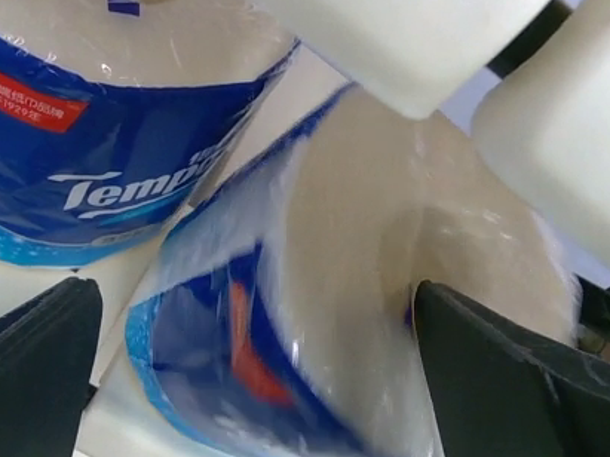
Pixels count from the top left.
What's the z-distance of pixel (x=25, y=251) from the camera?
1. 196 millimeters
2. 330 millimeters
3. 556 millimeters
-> 1.
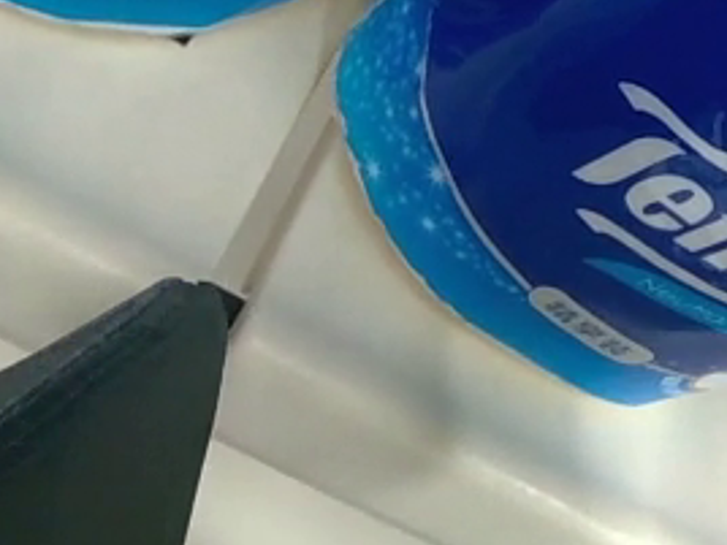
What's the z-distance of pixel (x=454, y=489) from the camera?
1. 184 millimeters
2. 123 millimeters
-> 1.
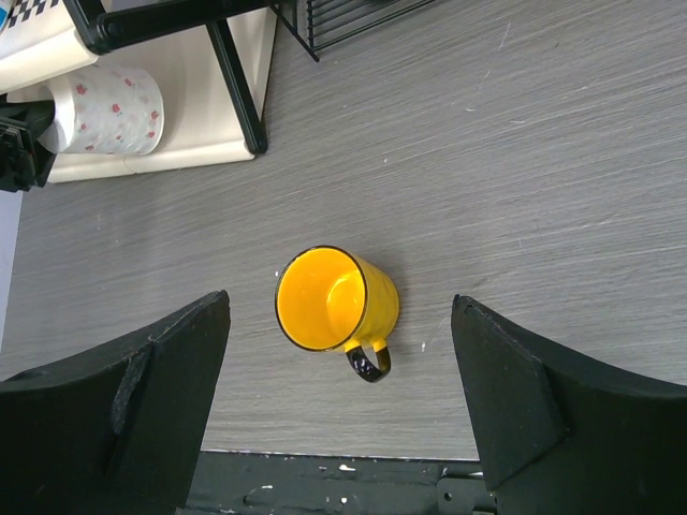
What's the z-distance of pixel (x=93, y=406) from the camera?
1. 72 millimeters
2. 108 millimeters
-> 1.
